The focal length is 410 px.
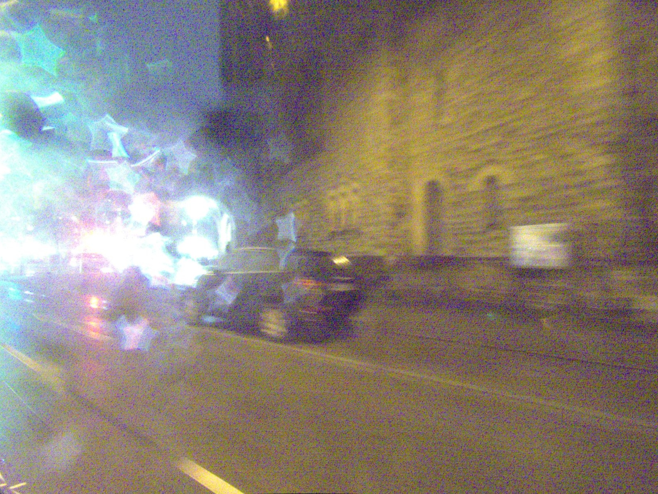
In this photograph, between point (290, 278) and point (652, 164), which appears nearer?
point (290, 278)

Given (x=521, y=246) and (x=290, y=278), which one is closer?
(x=290, y=278)

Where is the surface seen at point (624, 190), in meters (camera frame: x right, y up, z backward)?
(6.04, 1.12, -8.71)

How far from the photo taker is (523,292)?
1026 centimetres

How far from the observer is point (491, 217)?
38.1 ft

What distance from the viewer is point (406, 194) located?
1446 centimetres

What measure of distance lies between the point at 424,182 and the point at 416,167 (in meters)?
0.61

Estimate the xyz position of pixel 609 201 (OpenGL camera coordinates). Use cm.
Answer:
(568, 91, -862)

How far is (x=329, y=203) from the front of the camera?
18.4m

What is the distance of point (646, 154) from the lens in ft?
29.7

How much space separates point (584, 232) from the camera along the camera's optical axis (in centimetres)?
901

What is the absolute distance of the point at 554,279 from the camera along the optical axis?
9.55 meters

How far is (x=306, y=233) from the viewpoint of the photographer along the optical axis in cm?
2132

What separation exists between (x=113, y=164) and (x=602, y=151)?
23409 millimetres

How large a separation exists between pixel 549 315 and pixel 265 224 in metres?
21.3

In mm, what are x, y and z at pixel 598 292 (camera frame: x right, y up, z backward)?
(5518, -903, -8709)

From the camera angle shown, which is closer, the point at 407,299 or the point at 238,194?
the point at 407,299

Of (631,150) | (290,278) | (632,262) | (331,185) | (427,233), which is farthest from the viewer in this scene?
(331,185)

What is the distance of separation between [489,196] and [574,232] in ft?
9.50

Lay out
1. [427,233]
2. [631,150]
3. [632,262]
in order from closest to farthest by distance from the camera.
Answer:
[632,262] < [631,150] < [427,233]

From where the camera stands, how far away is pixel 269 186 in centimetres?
2638

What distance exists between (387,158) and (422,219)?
2.38m

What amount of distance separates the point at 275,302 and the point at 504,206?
29.6 ft
